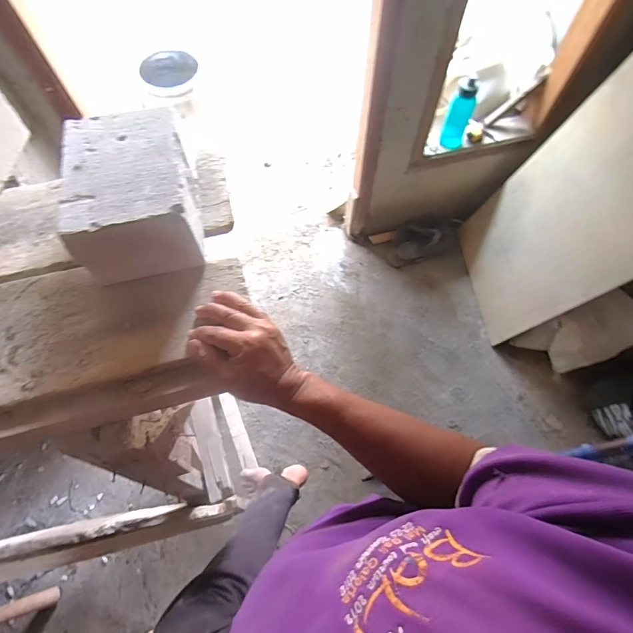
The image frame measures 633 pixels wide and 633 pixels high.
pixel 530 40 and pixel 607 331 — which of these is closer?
pixel 607 331

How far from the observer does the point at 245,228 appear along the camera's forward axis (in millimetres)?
1851

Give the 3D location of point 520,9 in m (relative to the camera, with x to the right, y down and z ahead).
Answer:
(0.783, -1.181, 1.432)

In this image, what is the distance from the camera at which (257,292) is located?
1626mm

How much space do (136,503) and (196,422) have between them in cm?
72.8

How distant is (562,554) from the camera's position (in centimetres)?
18.8

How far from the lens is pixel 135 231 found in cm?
40.3

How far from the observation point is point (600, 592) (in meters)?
0.167

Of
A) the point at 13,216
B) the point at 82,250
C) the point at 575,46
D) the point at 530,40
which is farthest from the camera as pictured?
the point at 530,40

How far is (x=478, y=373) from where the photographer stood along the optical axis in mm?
1450

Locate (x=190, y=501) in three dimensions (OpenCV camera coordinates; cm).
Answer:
(-26.8, 39.2, 79.0)

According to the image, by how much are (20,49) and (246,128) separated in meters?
1.079

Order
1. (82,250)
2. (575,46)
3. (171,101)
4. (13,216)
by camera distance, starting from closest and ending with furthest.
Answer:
(82,250), (13,216), (575,46), (171,101)

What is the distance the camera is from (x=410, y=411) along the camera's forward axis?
1.433m

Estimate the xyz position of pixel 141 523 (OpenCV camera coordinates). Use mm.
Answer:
(-338, 400, 720)

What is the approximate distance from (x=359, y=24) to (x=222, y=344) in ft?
5.350

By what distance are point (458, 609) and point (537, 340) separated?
1476mm

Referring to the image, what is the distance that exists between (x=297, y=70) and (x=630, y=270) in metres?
1.482

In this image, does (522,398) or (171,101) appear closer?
(522,398)

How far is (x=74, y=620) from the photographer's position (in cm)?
114.8

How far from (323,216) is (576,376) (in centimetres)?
123.8

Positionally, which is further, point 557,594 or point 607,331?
point 607,331

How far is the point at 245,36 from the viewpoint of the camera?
61.02 inches
